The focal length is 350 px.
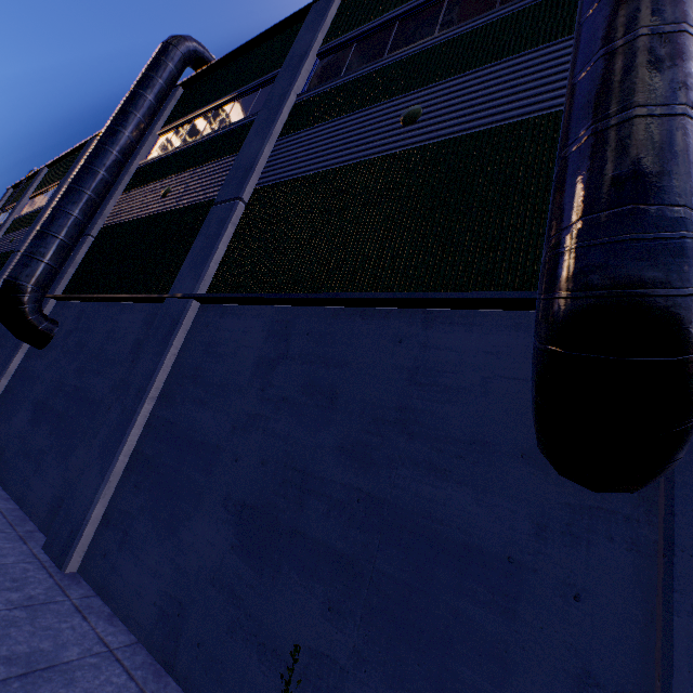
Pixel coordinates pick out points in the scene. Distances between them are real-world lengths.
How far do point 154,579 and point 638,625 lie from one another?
536 centimetres

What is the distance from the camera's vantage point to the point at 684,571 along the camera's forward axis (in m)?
2.30

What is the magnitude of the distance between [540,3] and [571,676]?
8.66 m

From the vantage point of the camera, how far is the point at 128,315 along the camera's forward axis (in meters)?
8.41

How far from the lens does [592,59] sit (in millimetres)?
2836

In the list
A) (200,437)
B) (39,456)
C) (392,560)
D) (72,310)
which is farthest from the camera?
(72,310)

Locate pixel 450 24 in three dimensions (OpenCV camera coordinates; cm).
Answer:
(207, -640, 688)

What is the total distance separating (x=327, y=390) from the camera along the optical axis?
4.59 m

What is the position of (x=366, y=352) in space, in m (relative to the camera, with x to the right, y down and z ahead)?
(0.26, 0.08, 4.53)

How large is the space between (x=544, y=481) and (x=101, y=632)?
560 cm

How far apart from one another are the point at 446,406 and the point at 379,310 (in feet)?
5.34

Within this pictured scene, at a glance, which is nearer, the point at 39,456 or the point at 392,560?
the point at 392,560

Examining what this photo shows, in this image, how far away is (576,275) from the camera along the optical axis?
221 centimetres

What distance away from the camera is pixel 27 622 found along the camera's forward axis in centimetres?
420

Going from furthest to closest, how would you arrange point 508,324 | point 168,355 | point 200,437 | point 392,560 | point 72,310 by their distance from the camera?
point 72,310 → point 168,355 → point 200,437 → point 508,324 → point 392,560

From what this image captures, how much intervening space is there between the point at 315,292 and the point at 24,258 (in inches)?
384

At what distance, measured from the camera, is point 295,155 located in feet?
24.8

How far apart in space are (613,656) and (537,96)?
6226 millimetres

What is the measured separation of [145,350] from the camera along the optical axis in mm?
6918

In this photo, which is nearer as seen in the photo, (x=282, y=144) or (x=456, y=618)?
(x=456, y=618)

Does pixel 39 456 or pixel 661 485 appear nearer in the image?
pixel 661 485

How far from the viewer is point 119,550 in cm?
529

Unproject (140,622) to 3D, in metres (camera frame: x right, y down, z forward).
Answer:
(-2.72, 3.63, 4.56)
